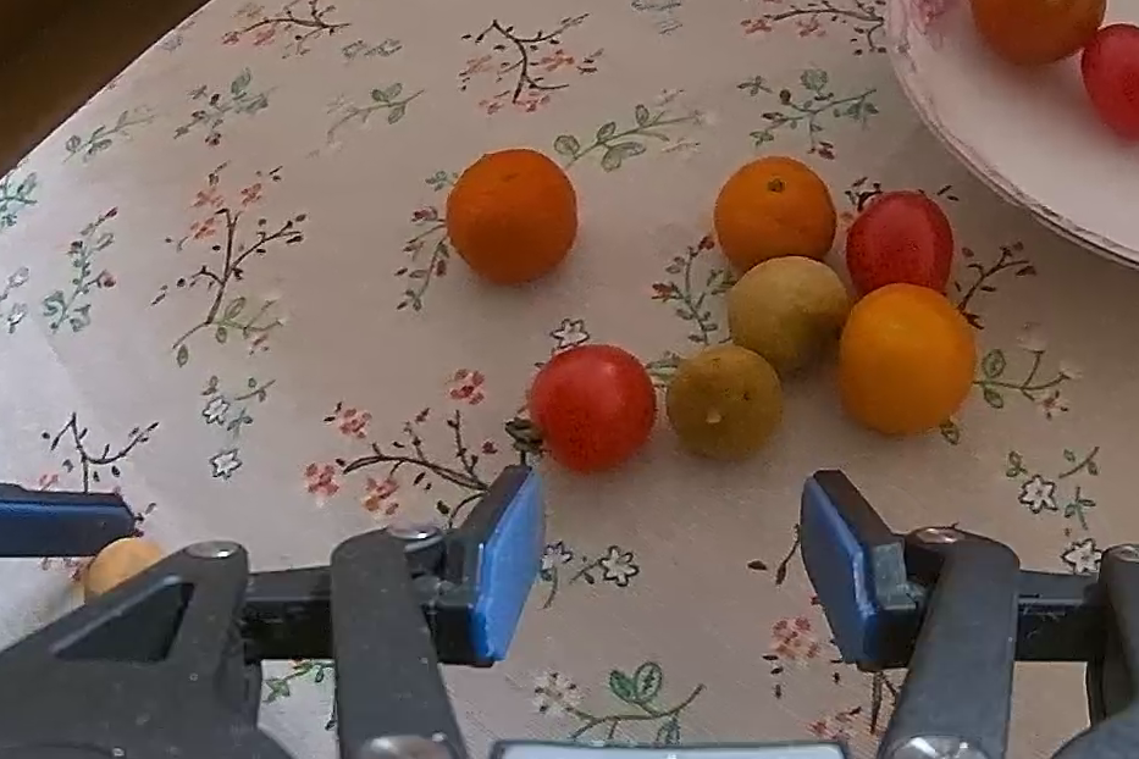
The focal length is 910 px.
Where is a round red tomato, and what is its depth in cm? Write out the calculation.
Position in the image: (590, 403)
Edges: (566, 350), (621, 462)
Size in pixels = √((621 - 566)² + (462 - 350)²) = 125 px
Actual size ≈ 2.8 cm
Distance = focal length × actual size / size in pixels = 910 × 2.8 / 125 = 20.4 cm
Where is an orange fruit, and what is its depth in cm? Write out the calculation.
Position in the image: (509, 210)
Edges: (510, 149), (510, 283)
Size in pixels = 283 - 149 = 134 px
Actual size ≈ 3.6 cm
Distance = focal length × actual size / size in pixels = 910 × 3.6 / 134 = 24.4 cm
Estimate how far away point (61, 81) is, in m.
0.857
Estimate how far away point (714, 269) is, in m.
0.243
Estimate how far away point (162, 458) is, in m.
0.224
